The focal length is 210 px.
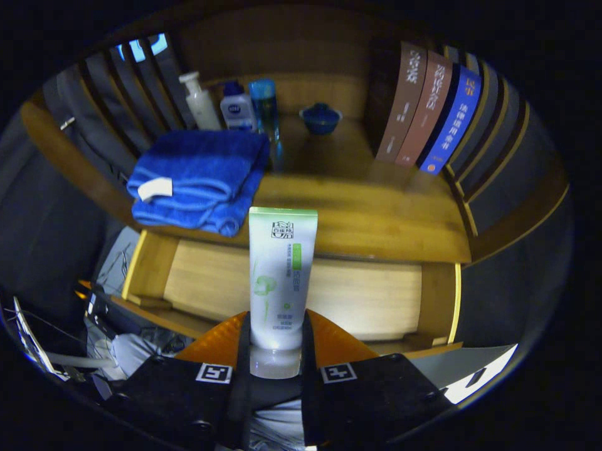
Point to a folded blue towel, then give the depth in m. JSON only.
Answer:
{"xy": [202, 178], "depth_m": 0.217}

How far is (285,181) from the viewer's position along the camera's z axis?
29.4 cm

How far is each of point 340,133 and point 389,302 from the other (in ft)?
1.189

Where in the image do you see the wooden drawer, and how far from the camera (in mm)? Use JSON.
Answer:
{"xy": [362, 294], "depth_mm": 313}

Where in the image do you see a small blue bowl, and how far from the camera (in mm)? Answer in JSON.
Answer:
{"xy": [320, 118], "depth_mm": 300}

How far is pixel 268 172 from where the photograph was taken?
30.3 cm

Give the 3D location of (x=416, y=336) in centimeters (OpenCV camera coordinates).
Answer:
(20.6, 21.1, 26.0)

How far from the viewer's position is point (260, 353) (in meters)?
0.106

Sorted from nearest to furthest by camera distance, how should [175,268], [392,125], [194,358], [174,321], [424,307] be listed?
1. [194,358]
2. [174,321]
3. [392,125]
4. [424,307]
5. [175,268]

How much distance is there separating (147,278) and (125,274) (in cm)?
87.9

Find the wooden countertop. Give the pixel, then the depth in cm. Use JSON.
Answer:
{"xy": [367, 218], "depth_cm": 26.3}

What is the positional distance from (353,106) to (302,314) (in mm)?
452

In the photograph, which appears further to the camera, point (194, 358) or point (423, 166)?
point (423, 166)

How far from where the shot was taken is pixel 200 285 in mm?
316

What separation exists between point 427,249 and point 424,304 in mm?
137

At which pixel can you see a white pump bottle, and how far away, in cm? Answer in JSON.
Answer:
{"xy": [199, 99], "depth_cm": 24.7}

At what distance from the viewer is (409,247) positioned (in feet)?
0.792

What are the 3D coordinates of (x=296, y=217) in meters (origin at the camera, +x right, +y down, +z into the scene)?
(-0.002, -0.005, 0.110)

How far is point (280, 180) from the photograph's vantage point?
29.6 cm

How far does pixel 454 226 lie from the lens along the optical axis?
0.254 metres

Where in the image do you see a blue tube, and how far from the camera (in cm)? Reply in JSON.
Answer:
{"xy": [265, 106], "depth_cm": 26.6}

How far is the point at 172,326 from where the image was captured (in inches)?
7.25

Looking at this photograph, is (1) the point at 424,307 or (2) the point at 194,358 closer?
(2) the point at 194,358
